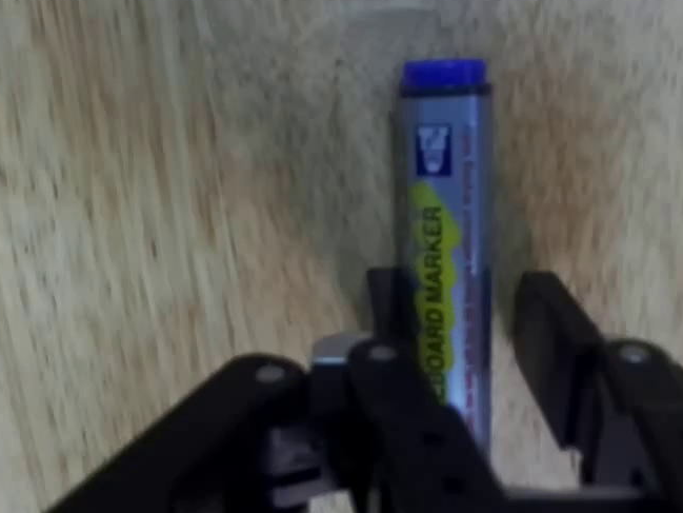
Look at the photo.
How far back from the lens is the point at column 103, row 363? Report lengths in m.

0.183

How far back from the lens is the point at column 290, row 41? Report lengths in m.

0.165

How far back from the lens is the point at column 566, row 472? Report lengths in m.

0.185

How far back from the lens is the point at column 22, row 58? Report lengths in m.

0.168

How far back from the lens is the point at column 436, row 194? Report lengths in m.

0.152

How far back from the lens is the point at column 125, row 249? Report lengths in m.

0.177

